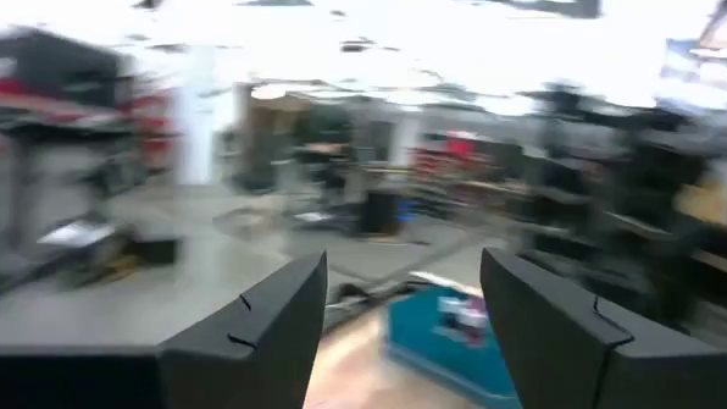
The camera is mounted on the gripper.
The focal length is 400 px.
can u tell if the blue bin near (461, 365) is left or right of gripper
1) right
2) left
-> 1) right
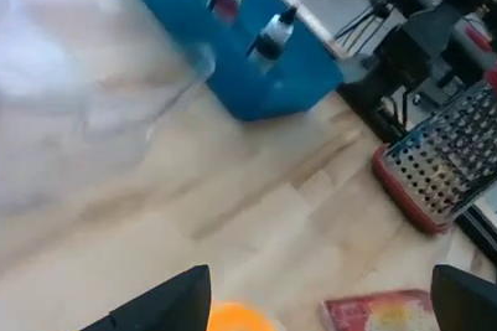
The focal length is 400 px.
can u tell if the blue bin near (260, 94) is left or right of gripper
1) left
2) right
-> 1) left
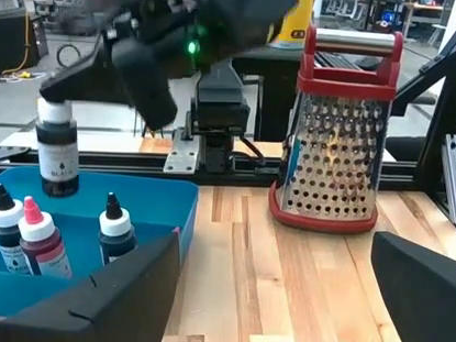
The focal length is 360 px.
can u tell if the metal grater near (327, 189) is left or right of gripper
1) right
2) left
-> 1) right
